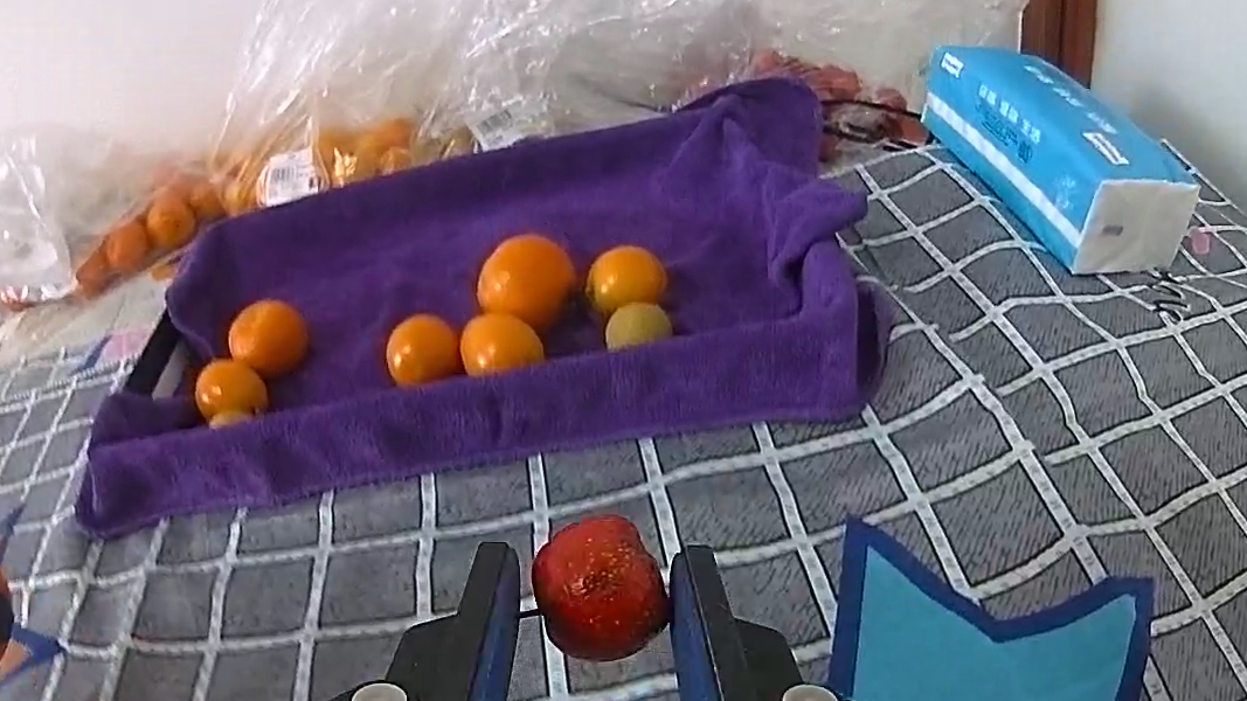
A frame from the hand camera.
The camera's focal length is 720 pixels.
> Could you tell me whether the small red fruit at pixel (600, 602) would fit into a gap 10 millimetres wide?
No
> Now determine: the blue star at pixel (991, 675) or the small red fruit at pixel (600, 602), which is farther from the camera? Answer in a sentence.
Of the blue star at pixel (991, 675) and the small red fruit at pixel (600, 602), the one sitting further away is the blue star.
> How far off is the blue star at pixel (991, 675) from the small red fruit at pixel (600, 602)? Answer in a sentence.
Taking depth into account, the small red fruit at pixel (600, 602) and the blue star at pixel (991, 675) are 140 millimetres apart.
